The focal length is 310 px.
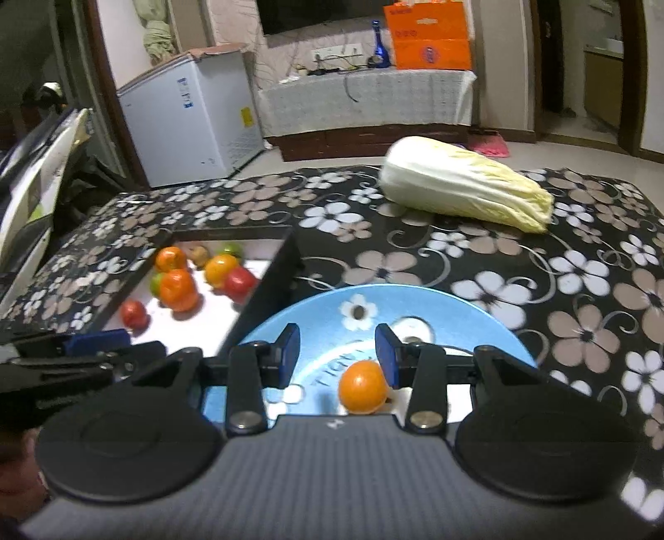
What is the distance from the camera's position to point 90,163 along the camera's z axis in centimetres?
101.1

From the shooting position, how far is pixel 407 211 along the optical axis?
37.0cm

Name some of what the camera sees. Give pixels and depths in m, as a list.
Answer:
- blue plate (316, 308): 0.227 m
- napa cabbage (465, 189): 0.301 m

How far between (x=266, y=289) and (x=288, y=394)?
89 mm

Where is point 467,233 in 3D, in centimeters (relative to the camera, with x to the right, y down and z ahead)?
(14.3, -2.5, 31.7)

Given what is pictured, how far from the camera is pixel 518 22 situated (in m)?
1.229

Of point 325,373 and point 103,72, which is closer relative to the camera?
point 325,373

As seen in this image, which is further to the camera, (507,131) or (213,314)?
(507,131)

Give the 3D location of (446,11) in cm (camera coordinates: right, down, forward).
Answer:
(52.9, -117.9, 106.6)

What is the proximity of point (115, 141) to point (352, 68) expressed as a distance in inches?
72.54

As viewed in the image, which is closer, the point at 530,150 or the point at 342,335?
the point at 342,335

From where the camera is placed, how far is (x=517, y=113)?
1626 mm

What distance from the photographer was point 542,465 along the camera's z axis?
36 mm

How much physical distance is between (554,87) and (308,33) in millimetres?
2413

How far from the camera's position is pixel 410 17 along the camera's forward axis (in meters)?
1.166

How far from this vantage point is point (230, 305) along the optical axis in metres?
0.282

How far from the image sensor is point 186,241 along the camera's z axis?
1.144 feet

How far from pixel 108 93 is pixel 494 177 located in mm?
2460
